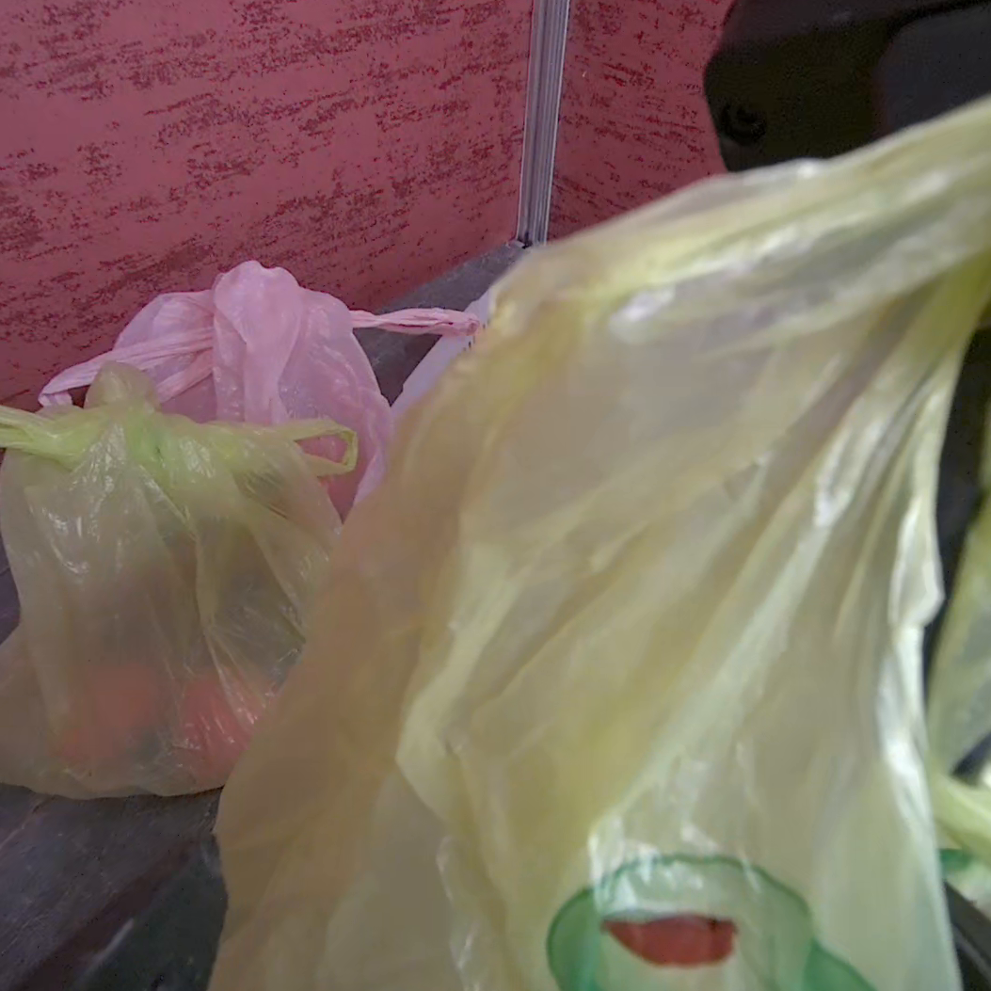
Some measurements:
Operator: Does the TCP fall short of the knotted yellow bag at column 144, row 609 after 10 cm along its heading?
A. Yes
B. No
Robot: A.
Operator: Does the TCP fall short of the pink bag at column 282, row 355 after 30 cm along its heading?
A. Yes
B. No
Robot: A.
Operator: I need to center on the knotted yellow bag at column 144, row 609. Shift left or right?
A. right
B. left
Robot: B.
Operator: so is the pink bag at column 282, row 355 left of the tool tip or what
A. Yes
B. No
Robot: A.
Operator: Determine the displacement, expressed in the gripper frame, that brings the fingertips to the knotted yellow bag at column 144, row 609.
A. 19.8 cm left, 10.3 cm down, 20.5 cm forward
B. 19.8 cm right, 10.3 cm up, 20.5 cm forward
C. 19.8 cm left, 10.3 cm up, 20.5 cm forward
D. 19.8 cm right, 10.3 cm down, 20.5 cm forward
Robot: A.
